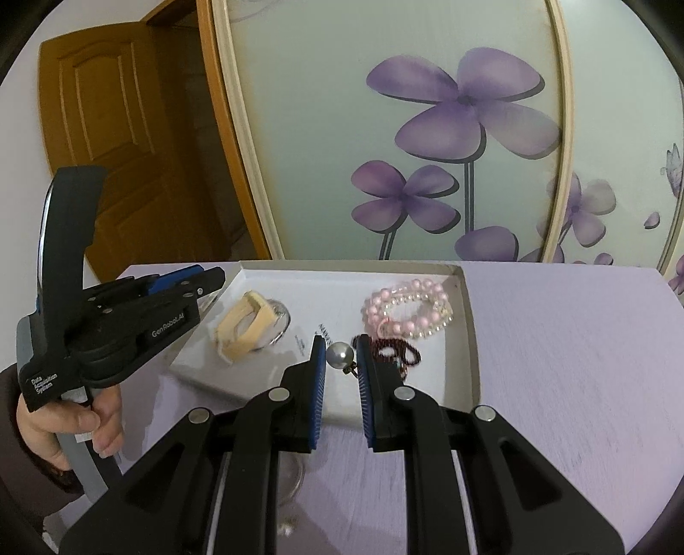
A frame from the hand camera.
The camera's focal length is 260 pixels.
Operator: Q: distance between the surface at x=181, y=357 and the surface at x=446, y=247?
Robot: Roughly 25.8 inches in a straight line.
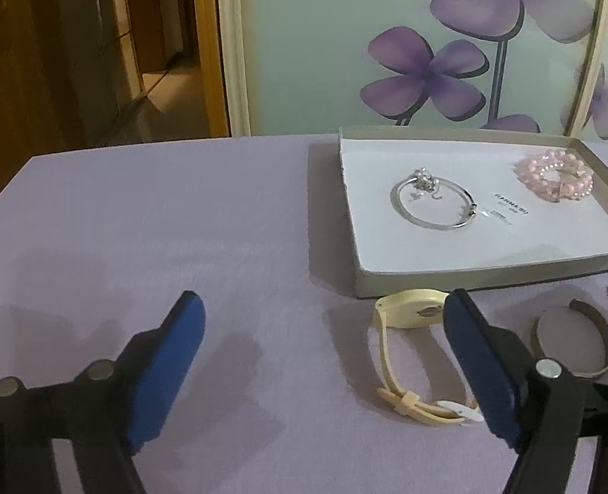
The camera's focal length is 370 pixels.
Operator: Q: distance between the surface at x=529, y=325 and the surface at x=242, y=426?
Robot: Roughly 7.3 inches in a straight line.
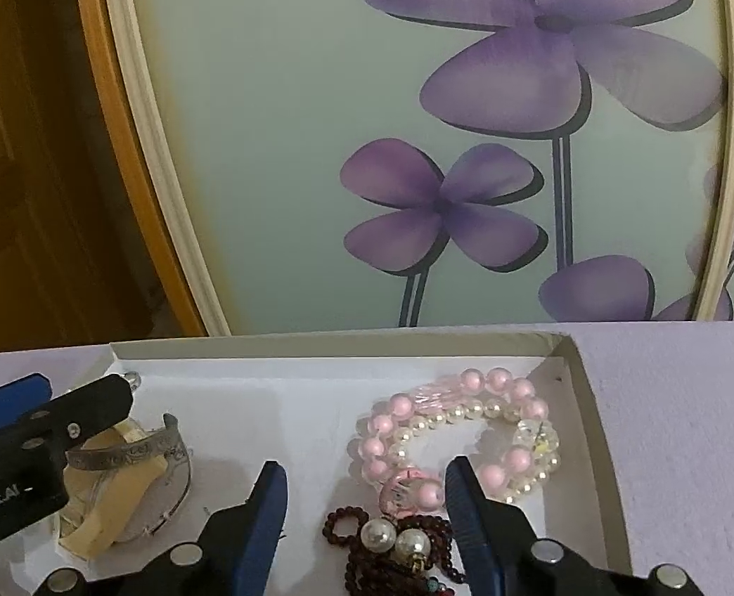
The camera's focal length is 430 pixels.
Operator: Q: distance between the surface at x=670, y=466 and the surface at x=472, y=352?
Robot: Roughly 4.6 inches in a straight line.
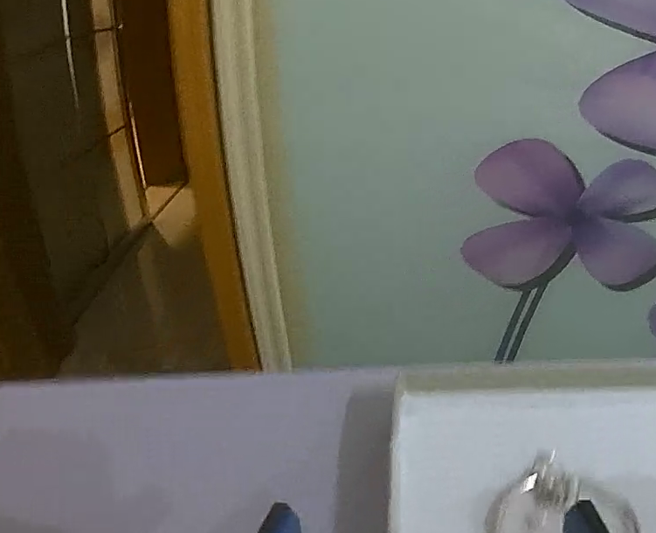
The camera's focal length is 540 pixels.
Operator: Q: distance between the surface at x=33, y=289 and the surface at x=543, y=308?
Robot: Roughly 62.0 inches in a straight line.
